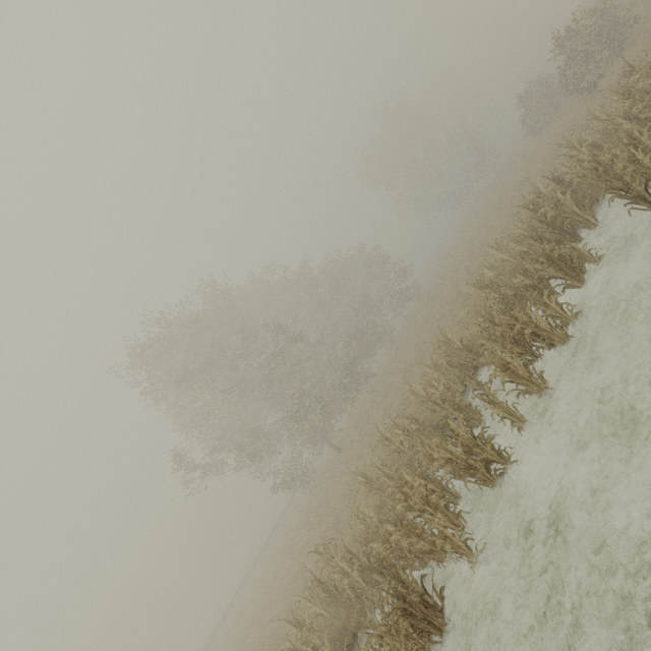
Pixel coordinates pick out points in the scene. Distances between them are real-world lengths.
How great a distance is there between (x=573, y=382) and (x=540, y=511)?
9.44 ft

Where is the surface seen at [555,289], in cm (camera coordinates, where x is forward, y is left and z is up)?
(999, -707, 111)

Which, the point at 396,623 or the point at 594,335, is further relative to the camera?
the point at 594,335

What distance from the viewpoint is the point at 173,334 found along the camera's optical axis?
792 inches

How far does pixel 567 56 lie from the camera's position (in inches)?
712

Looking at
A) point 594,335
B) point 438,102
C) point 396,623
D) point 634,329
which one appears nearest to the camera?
point 396,623

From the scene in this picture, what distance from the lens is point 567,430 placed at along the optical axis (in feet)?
21.8

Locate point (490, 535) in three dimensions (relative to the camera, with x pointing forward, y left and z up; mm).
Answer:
(6867, -3487, -4431)

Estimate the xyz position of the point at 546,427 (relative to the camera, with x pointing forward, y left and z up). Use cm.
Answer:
(718, -488, -225)

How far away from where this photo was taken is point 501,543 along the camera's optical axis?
21.4 ft

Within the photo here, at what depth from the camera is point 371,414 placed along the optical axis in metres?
22.3

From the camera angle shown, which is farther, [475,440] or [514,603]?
[475,440]

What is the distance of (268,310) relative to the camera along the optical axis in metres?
29.3

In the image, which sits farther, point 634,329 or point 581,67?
point 581,67

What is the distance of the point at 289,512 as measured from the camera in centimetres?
3353

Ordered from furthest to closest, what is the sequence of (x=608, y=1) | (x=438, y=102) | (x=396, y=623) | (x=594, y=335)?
(x=438, y=102) > (x=608, y=1) > (x=594, y=335) > (x=396, y=623)

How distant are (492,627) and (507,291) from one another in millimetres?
8033

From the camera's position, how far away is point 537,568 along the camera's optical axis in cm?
555

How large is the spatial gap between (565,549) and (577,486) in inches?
42.0

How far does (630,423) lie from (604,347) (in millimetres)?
2058
